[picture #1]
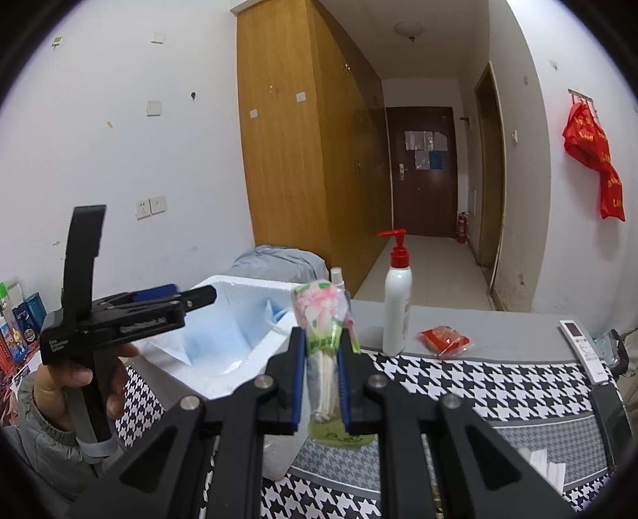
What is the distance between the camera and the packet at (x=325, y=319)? 11.1 cm.
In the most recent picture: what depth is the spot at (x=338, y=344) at It's about 10.3 cm away.
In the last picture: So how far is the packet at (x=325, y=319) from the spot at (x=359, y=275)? Straight line: 212.3 cm.
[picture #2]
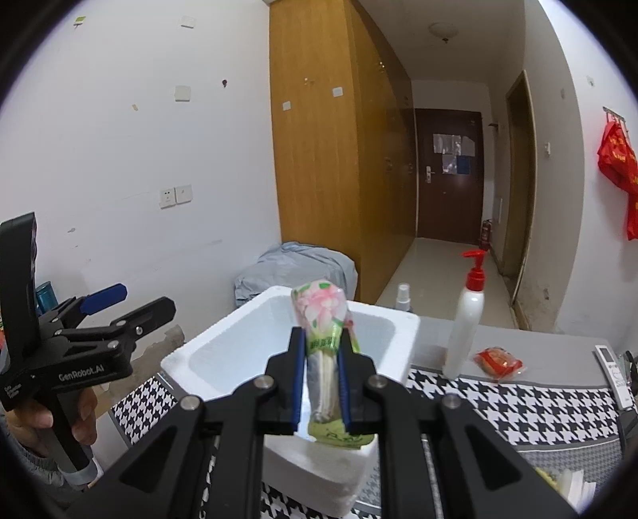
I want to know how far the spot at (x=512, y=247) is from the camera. The camera is 202.8 cm from the spot at (x=512, y=247).
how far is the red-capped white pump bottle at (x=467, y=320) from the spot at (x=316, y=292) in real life 25.4 cm
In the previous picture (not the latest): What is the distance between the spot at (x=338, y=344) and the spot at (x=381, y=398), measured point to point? Close to 3.9 cm.
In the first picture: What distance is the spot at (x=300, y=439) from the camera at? 22.9 cm, roughly.
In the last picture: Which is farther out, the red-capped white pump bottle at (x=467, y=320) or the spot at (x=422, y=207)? The spot at (x=422, y=207) is further away.
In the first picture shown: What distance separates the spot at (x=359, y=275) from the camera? I'd estimate 220.3 cm.
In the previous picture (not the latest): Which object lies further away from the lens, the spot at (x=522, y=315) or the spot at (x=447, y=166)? The spot at (x=447, y=166) is more distant.
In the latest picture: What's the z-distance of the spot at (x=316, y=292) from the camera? Depth: 12.6 cm.
